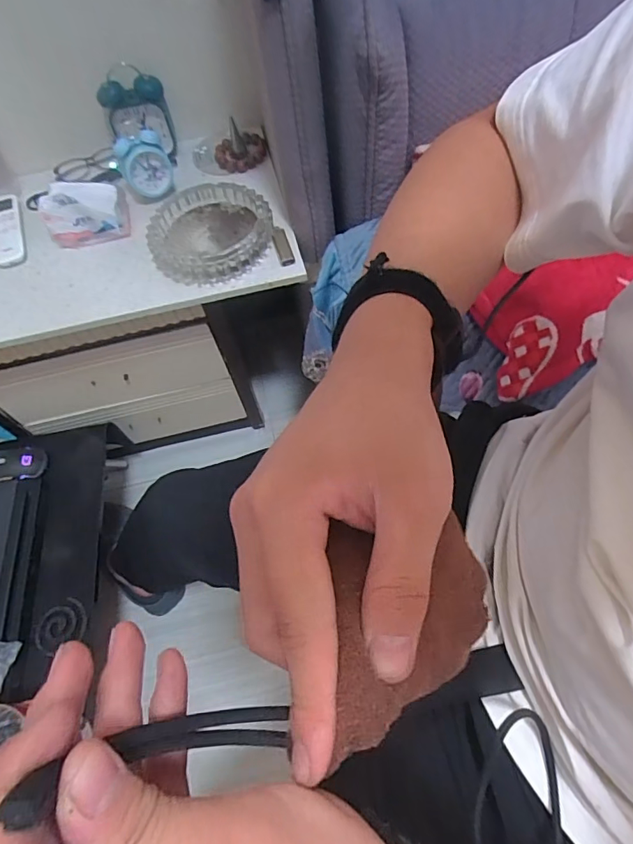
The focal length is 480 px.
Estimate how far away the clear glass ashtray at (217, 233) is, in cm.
74.7
